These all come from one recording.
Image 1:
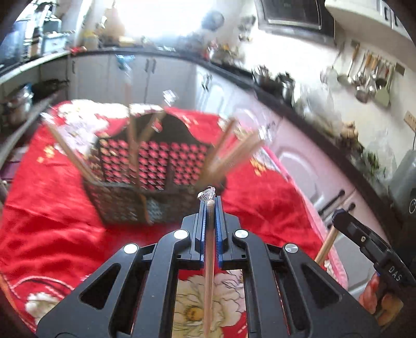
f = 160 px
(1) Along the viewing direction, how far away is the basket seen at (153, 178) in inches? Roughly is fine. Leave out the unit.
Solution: 10
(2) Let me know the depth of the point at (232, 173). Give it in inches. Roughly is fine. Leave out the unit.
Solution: 15
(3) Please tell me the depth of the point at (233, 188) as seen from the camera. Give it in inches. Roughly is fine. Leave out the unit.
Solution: 13
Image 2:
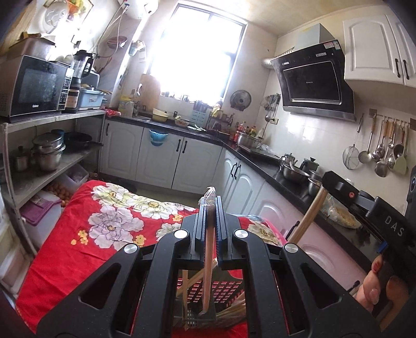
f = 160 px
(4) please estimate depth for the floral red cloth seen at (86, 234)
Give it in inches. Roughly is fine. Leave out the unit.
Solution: 12
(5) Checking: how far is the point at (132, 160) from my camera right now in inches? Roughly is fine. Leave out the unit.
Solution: 59
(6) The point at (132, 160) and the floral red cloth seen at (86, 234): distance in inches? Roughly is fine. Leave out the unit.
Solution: 51
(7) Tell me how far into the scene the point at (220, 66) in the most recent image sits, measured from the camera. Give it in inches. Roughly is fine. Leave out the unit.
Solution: 76
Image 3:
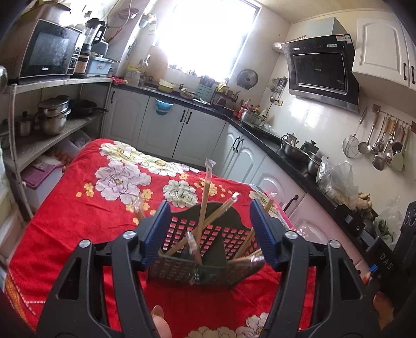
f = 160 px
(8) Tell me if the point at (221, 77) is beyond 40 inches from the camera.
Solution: Yes
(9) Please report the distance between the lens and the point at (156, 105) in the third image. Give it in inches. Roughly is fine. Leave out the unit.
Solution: 52
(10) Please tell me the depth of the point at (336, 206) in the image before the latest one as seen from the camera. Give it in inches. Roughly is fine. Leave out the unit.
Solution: 18
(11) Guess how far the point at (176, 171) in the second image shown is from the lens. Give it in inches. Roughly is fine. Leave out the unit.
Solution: 64
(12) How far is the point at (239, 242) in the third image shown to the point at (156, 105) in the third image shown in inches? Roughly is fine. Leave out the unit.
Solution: 54
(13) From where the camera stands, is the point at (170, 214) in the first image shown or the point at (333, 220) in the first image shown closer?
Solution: point at (333, 220) in the first image shown
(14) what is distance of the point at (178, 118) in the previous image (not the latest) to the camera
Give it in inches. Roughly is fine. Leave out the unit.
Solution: 72
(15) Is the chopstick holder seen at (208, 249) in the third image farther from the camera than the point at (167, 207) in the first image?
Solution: Yes
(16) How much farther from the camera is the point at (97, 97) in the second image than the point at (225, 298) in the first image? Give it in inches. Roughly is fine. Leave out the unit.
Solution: 35
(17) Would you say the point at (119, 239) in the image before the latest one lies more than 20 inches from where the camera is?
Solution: No
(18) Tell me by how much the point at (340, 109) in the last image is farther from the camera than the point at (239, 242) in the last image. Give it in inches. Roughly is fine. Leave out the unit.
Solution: 25
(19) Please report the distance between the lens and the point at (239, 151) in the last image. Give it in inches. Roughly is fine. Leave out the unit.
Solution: 50
